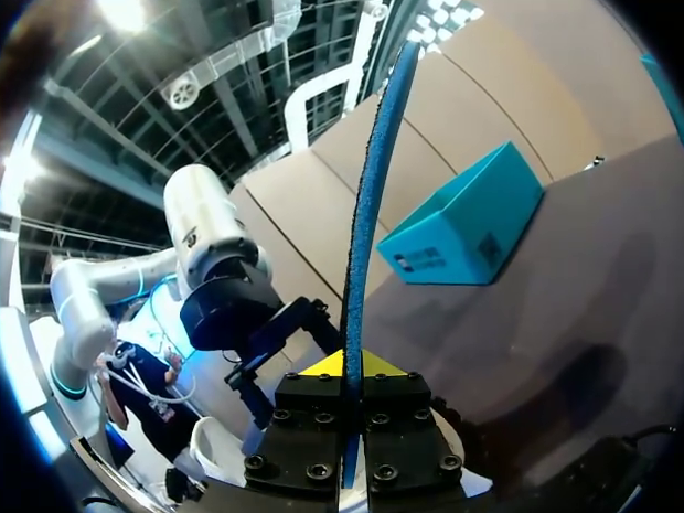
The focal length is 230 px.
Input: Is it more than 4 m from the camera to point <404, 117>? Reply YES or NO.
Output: NO
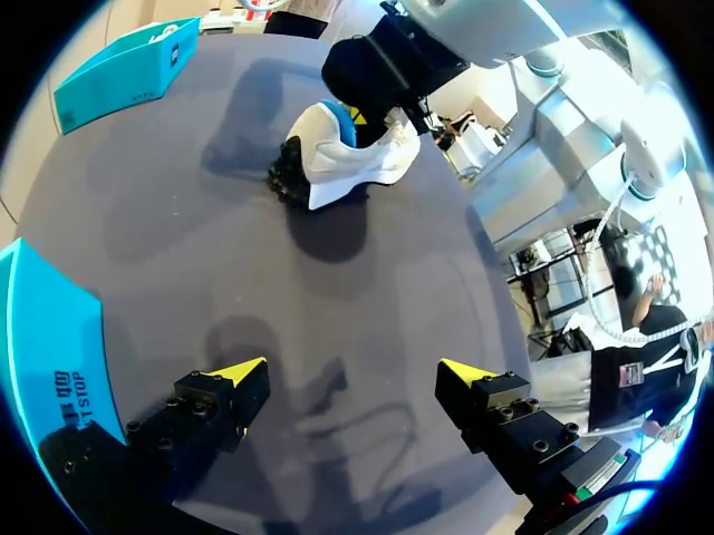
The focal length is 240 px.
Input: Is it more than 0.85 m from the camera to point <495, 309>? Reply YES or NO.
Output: NO
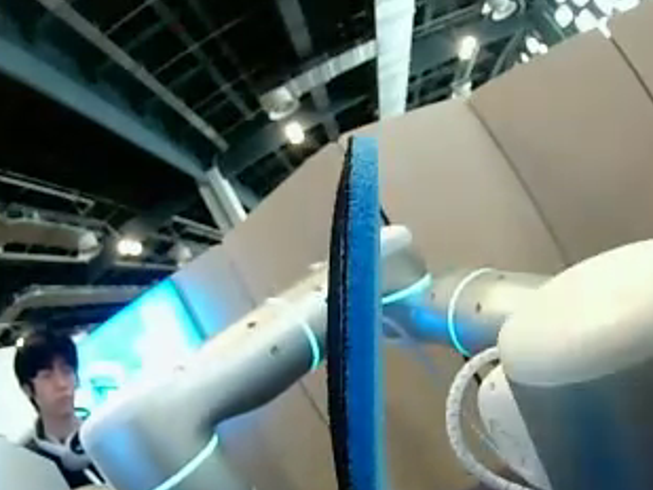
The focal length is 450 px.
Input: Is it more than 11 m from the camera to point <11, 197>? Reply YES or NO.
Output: NO
